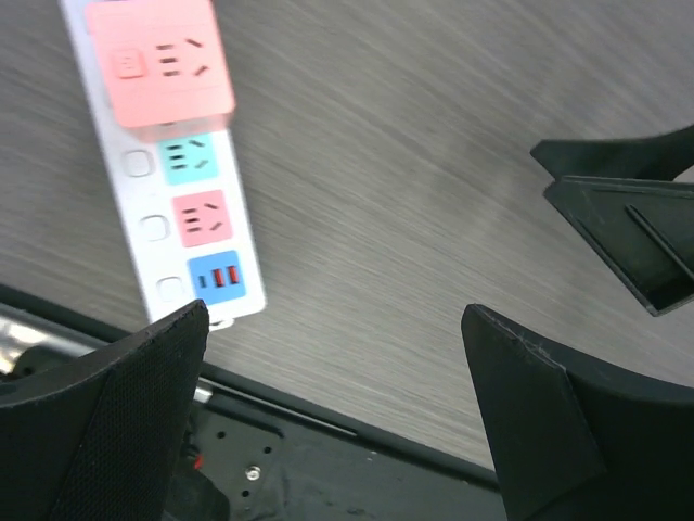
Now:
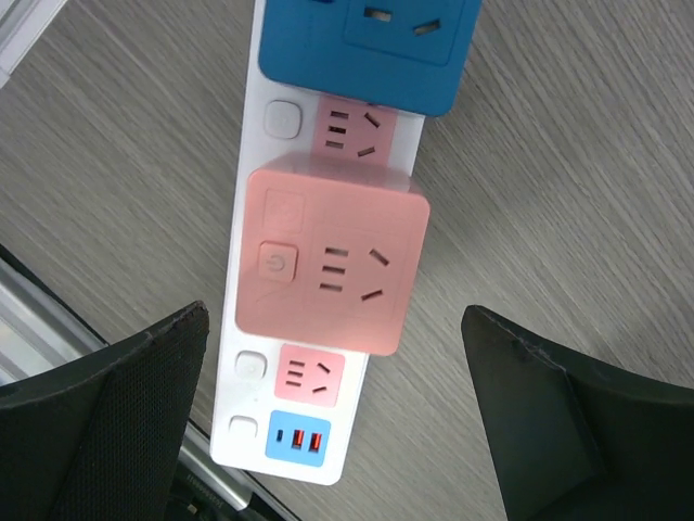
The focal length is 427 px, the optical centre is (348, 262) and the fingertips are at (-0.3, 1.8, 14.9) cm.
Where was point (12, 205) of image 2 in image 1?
out of view
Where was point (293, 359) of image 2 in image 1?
[185, 209]
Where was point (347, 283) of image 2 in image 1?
[181, 67]
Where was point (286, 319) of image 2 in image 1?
[153, 106]
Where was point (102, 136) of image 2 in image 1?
out of view
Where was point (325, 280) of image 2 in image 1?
[166, 69]
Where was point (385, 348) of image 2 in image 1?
[229, 106]
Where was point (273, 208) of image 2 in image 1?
[109, 26]
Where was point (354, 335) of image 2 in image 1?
[203, 103]
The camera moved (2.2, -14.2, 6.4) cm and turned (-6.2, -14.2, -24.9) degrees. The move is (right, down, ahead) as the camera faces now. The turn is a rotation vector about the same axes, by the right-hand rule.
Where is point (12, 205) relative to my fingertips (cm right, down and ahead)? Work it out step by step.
In image 1: out of view, so can't triangulate
Depth ≈ 23.8 cm
Right of the camera ≈ -19.0 cm
Down from the camera ≈ -3.2 cm
From the fingertips = (right, down, depth) - fingertips = (-19.0, -3.2, 23.8) - (-0.3, 1.8, 14.9) = (-18.7, -5.0, 8.9) cm
Between the fingers? no
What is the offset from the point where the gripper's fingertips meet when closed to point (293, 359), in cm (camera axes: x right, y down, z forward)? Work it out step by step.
In image 1: (185, 209)
Lens distortion: small
Without the rotation = (185, 209) rotated by (6.2, 14.2, 24.9) degrees = (338, 126)
Parallax in y = 126 - 359 = -233 px
Pixels from centre = 126 - 262 = -136 px
Depth = (focal length * move down - pixels from centre * move ahead) / parallax = (427 * (-14.2) - (-136) * 6.4) / (-233) = (-6063.4 - (-870.4)) / (-233) = -5193 / (-233) = 22.3 cm
Right of the camera = (x - centre x) * depth / focal length = (293 - 348) * 22.3 / 427 = -2.9 cm
Down from the camera = (y - centre y) * depth / focal length = (359 - 262) * 22.3 / 427 = 5.1 cm
From the fingertips = (right, down, depth) - fingertips = (-2.9, 5.1, 22.3) - (-0.3, 1.8, 14.9) = (-2.6, 3.3, 7.4) cm
Between the fingers? no
